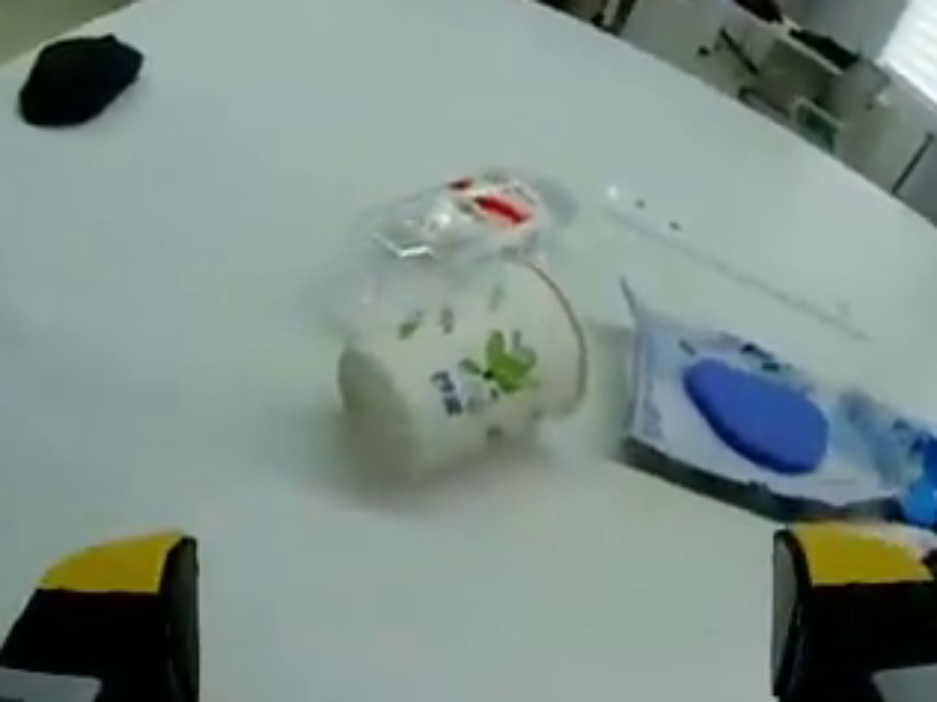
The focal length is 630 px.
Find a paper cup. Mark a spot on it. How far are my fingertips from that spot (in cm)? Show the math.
Where the fingertips would meet: pixel (473, 505), depth: about 12.4 cm
Paper cup: pixel (474, 364), depth: about 22.4 cm
Ahead = object depth - fingertip depth = 22.4 - 12.4 = 10.0 cm
Right of the fingertips: about -0.1 cm
Down from the fingertips: about -1.4 cm
Total distance = sqrt(ahead^2 + right^2 + down^2) = sqrt(10.0^2 + (-0.1)^2 + (-1.4)^2) = 10.1 cm
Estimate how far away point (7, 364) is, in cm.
19.8
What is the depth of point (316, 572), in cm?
19.6
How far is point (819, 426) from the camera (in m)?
0.35
